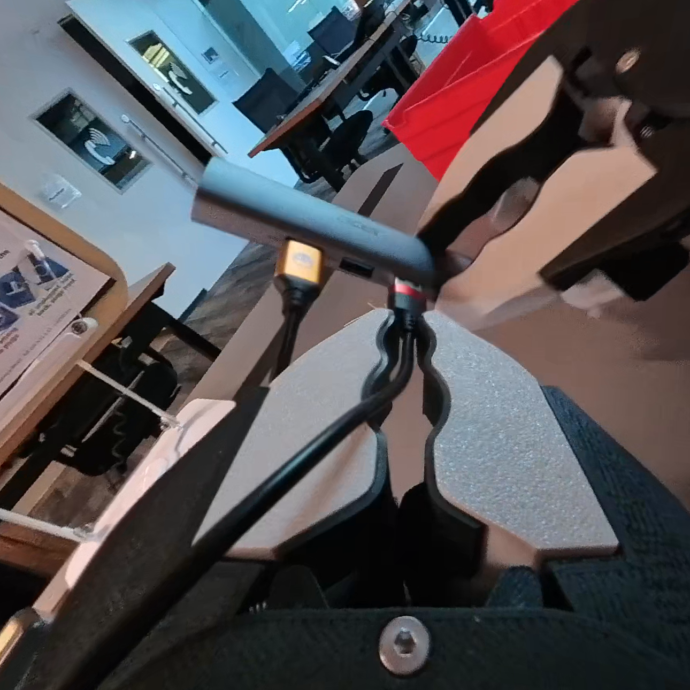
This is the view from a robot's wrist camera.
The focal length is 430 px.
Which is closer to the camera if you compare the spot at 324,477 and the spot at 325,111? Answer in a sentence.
Checking the spot at 324,477 against the spot at 325,111, the one with less depth is the spot at 324,477.
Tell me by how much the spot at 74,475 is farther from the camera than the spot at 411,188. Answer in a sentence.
Relative to the spot at 411,188, the spot at 74,475 is further back by 320.6 centimeters.
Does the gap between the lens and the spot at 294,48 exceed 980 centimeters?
No.
